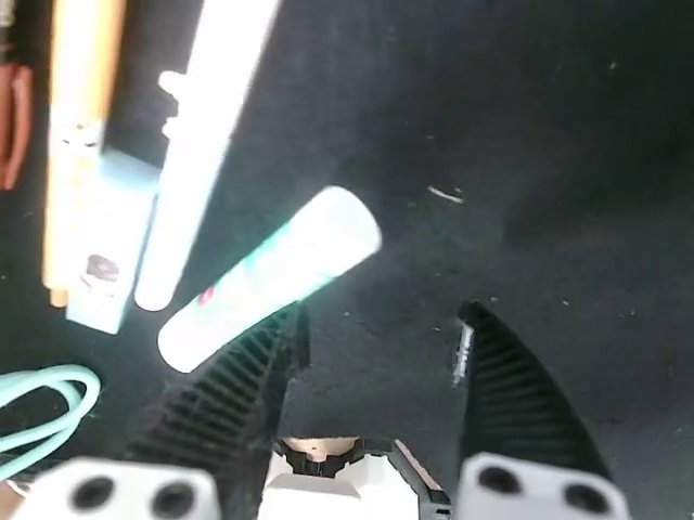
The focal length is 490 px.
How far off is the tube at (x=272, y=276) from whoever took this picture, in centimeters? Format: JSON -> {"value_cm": 13.3}
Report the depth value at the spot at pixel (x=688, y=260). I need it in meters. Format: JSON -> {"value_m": 0.139}
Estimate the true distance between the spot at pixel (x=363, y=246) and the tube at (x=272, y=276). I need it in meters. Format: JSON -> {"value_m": 0.028}
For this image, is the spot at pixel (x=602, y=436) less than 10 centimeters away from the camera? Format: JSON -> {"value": false}
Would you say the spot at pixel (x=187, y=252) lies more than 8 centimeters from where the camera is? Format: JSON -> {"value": true}
